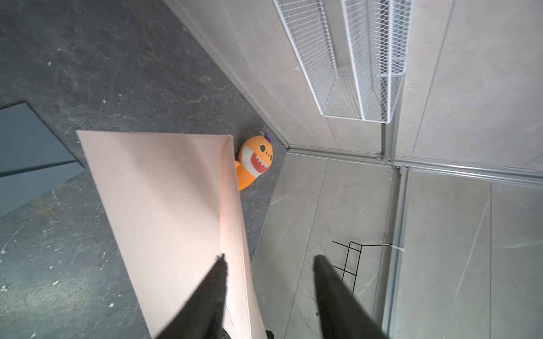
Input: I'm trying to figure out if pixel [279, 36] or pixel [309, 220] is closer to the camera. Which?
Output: Pixel [279, 36]
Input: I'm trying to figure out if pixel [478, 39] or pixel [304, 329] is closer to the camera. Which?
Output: Pixel [478, 39]
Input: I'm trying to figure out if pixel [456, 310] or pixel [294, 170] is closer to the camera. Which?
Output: Pixel [456, 310]
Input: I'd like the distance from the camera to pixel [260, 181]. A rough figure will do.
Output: Around 747 millimeters
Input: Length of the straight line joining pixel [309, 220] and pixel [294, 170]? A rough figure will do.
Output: Around 234 millimeters
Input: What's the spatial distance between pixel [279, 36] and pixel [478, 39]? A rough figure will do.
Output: Around 338 millimeters
